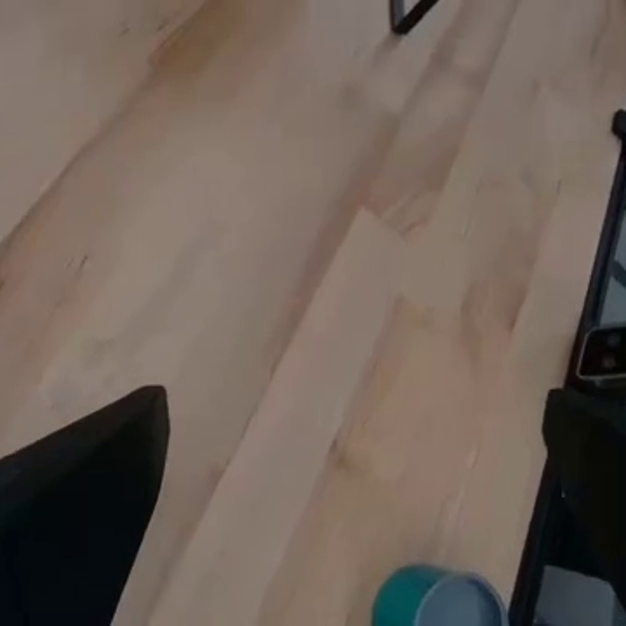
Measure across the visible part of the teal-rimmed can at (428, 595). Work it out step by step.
Physical size ~ 6.2 cm
Opposite edges: (376, 595), (498, 595)
Apparent size = 498 - 376 = 122 px
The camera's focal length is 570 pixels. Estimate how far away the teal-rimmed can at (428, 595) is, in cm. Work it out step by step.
Depth = focal length * physical size / apparent size = 570 * 6.2 / 122 = 29.0 cm
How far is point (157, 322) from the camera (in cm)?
26.8
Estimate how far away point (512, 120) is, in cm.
43.7
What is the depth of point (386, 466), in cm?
31.3
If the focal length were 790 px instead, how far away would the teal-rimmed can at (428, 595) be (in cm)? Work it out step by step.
Depth = focal length * physical size / apparent size = 790 * 6.2 / 122 = 40.1 cm
